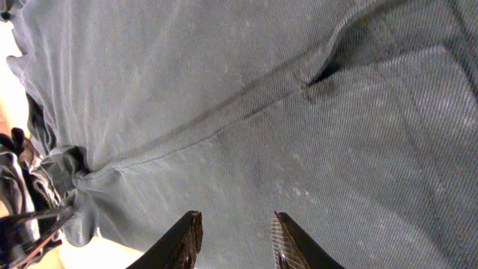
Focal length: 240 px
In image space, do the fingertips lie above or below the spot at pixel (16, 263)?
Above.

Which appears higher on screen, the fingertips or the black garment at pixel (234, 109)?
The black garment at pixel (234, 109).

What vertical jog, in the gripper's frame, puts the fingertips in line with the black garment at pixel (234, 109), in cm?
2.3 centimeters up.

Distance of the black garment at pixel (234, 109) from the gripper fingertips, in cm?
7.3 centimeters.

